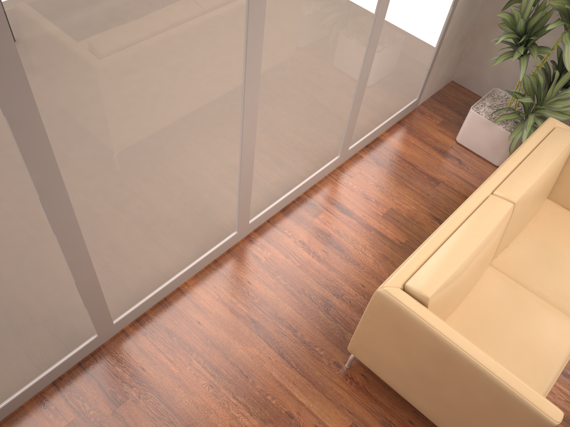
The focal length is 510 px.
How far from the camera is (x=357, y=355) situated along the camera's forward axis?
8.53 ft

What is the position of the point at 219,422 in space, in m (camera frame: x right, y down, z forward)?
(-0.33, 1.06, 2.49)

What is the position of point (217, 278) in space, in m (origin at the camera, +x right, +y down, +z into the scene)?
(-0.41, 0.40, 3.06)

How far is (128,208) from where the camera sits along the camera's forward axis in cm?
222

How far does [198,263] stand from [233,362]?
63 cm

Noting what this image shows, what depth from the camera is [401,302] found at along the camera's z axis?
215 cm

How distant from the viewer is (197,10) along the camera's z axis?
1890mm

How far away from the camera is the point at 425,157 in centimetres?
398

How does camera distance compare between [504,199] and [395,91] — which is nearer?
[504,199]

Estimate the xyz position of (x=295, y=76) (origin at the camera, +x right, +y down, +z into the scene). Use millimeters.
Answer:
(54, -686, 2644)

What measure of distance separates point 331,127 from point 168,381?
1.84 metres

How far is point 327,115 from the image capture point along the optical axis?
10.4 ft

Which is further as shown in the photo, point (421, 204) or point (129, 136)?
point (421, 204)

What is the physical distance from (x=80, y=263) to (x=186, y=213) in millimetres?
605

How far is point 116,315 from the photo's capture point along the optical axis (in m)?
2.64

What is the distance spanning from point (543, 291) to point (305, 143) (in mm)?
1592

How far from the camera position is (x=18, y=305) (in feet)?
6.65

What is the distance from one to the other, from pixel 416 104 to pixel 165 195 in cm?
265

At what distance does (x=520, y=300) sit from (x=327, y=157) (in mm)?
1549

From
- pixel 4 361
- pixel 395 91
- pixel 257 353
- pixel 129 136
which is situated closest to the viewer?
pixel 129 136

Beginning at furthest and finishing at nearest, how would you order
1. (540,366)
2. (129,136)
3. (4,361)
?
1. (540,366)
2. (4,361)
3. (129,136)

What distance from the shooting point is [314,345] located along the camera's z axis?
2.84 m

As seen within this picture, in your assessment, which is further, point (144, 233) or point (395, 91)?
point (395, 91)
